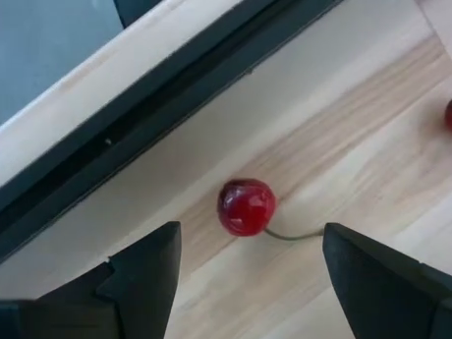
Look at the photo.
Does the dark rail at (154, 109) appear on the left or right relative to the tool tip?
Left, as far as I can tell.
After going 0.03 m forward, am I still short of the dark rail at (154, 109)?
no
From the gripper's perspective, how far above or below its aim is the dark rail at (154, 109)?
Should be 0.040 m up.
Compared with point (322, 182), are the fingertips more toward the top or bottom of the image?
The fingertips are closer to the bottom edge than point (322, 182).
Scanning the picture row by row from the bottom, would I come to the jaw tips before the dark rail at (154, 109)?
Yes.
